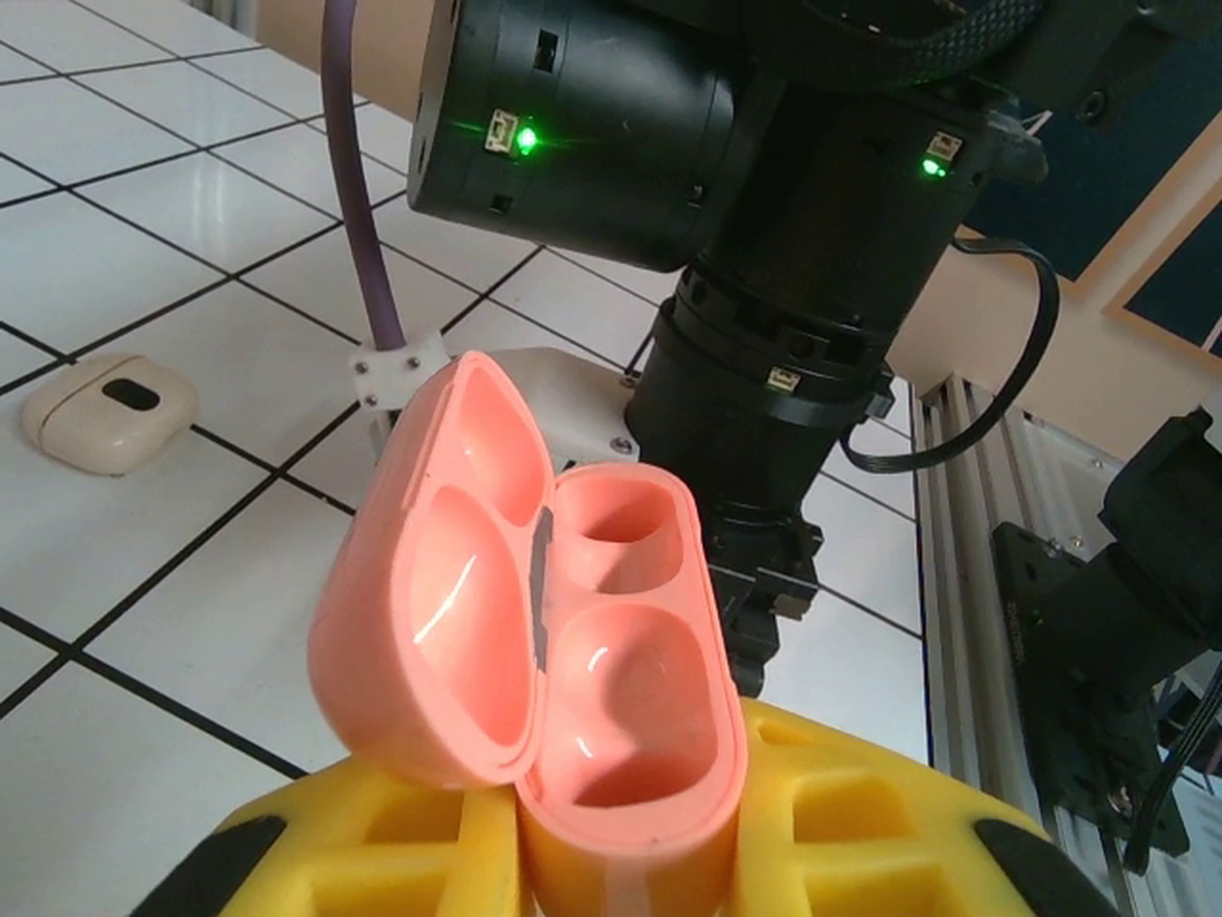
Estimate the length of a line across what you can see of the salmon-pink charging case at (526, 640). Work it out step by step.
Real size ≈ 4.1 cm
Edges: (352, 527), (744, 782)
Size in pixels = √((744 − 352)² + (782 − 527)²) = 468 px
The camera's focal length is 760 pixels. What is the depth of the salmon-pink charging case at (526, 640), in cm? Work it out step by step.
Distance from the camera = focal length × real size ÷ size in pixels = 760 × 4.1 ÷ 468 = 6.7 cm
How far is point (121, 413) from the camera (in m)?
0.270
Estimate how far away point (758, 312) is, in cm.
17.7
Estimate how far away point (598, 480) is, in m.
0.098
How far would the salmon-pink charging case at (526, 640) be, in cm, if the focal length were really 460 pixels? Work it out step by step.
Distance from the camera = focal length × real size ÷ size in pixels = 460 × 4.1 ÷ 468 = 4.0 cm
